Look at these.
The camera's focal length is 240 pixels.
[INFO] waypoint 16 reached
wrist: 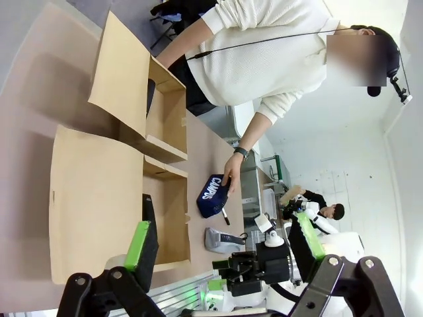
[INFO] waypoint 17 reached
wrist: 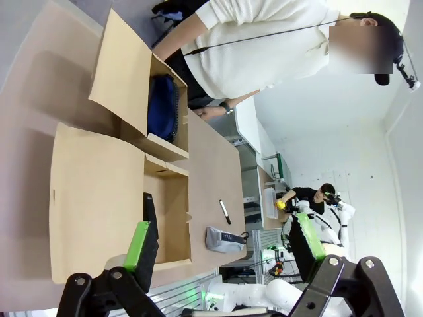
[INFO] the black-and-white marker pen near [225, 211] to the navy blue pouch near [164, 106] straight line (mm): 571
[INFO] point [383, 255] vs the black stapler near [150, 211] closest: black stapler near [150, 211]
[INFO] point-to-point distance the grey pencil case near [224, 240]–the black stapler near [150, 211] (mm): 384
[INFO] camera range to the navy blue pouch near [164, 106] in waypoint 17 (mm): 638
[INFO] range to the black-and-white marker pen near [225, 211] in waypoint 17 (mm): 1031
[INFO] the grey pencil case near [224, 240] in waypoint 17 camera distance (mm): 834
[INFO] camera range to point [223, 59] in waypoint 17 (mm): 846
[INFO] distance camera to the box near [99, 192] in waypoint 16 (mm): 361
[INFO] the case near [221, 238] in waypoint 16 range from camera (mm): 835
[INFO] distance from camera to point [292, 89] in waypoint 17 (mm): 2919
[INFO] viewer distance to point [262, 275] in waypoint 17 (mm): 1839
